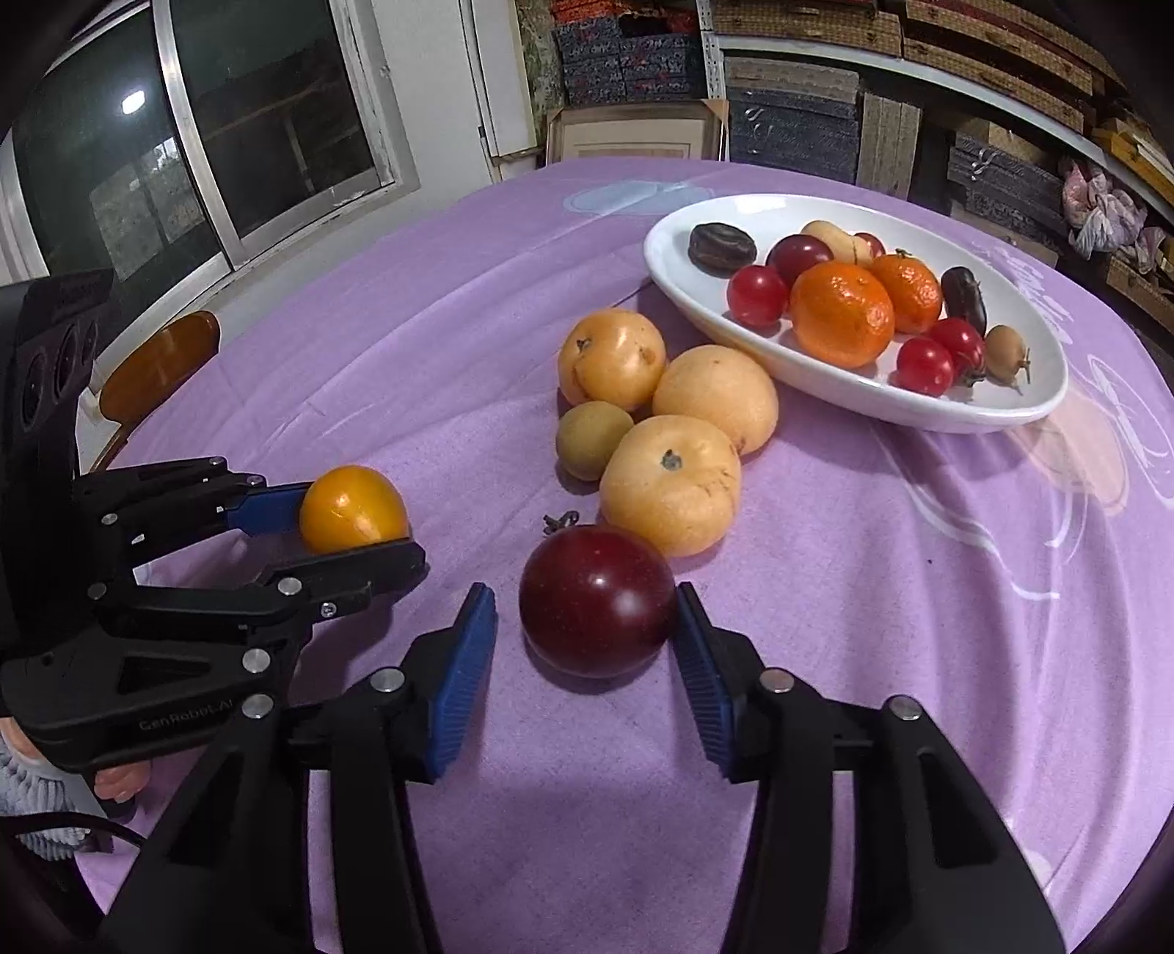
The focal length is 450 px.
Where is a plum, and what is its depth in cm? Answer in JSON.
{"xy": [596, 601], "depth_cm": 10.1}
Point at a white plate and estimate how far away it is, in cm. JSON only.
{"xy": [954, 418], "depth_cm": 11.5}
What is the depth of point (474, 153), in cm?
117.6
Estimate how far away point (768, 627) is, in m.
0.120
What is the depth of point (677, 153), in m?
1.048
